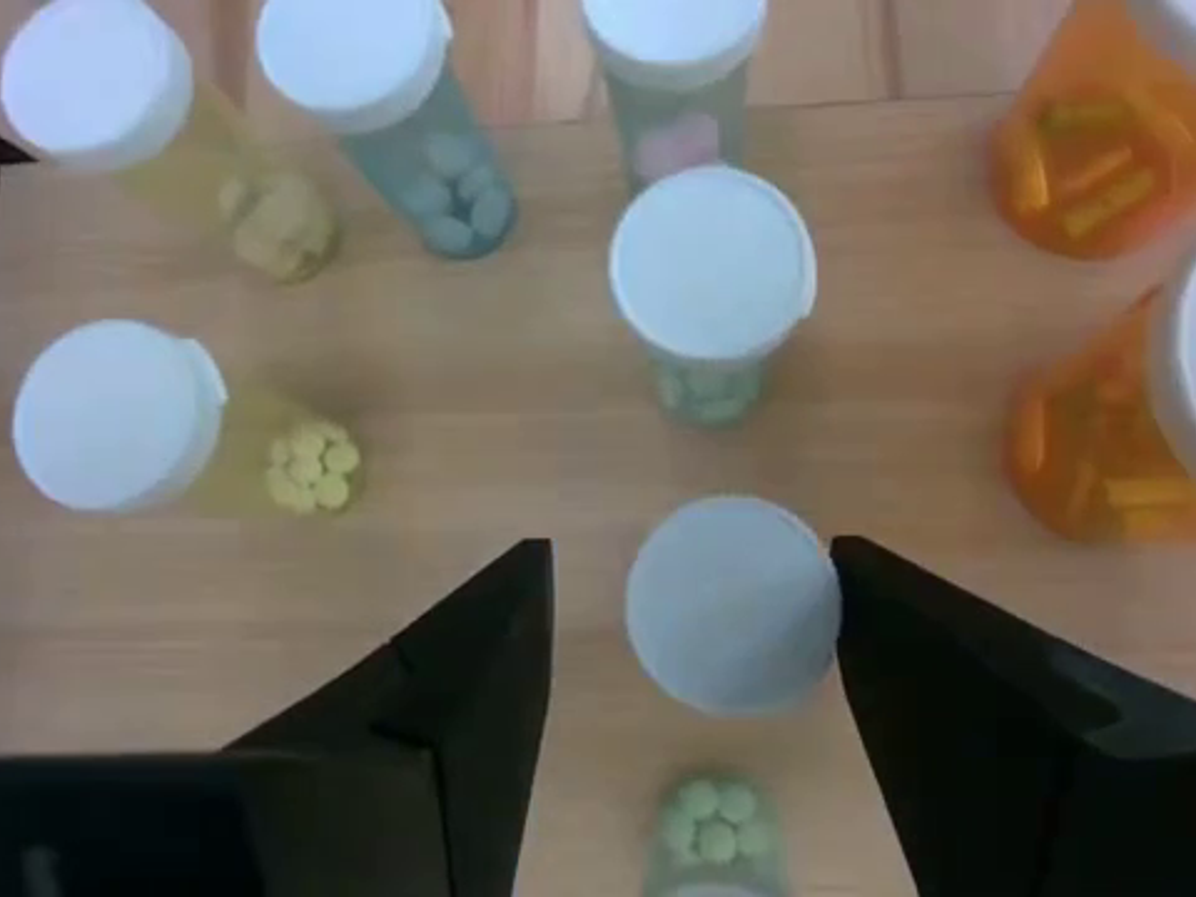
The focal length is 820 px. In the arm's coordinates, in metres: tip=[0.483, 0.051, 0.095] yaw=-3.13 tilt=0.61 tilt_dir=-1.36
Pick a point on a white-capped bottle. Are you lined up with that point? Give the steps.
White-capped bottle: at (731, 606)
Where the gripper would land if lowered straight down: (709, 582)
Offset right in the image ≈ 0.003 m
Offset up in the image ≈ -0.004 m
Image right, in the arm's axes = (cos(yaw), sin(yaw)) = (cos(-3.13), sin(-3.13)) = (-1.000, -0.012)
Image up, in the arm's axes = (-sin(yaw), cos(yaw)) = (0.012, -1.000)
Move = offset right × image right + offset up × image up = 0.003 × (-1.000, -0.012) + (-0.004) × (0.012, -1.000) = (-0.003, 0.004) m
Target = tip + move = (0.483, 0.051) + (-0.003, 0.004) = (0.480, 0.055) m
Length of the move = √((-0.003)² + 0.004²) = 0.005 m
Lined up (within 0.02 m)? 0.005 < 0.02, so yes
